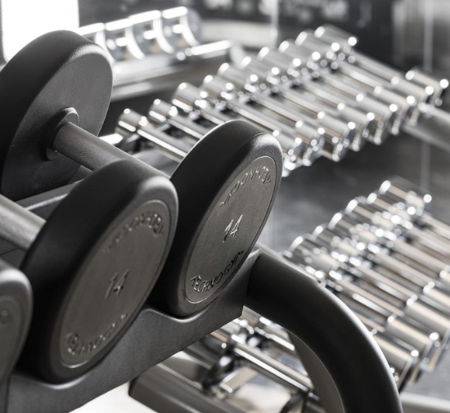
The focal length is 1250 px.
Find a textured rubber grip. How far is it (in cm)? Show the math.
Pixel: (86, 147)
Opposite edges: (56, 136), (133, 159)
Size in pixels = sqrt((133 - 56)**2 + (159 - 136)**2) = 80 px
Real size ~ 6.9 cm
Distance from the camera = focal length * real size / size in pixels = 1250 * 6.9 / 80 = 107.8 cm
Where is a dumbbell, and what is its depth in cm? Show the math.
Pixel: (199, 194)
Opposite edges: (64, 32), (245, 258)
Size in pixels = sqrt((245 - 64)**2 + (258 - 32)**2) = 290 px
Real size ~ 22.0 cm
Distance from the camera = focal length * real size / size in pixels = 1250 * 22.0 / 290 = 94.8 cm
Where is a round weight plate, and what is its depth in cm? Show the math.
Pixel: (97, 265)
Opposite edges: (45, 376), (143, 165)
Size in pixels = sqrt((143 - 45)**2 + (376 - 165)**2) = 233 px
Real size ~ 16.3 cm
Distance from the camera = focal length * real size / size in pixels = 1250 * 16.3 / 233 = 87.4 cm
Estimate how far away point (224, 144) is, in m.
0.947
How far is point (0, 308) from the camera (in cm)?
82.2
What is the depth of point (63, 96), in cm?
106.4
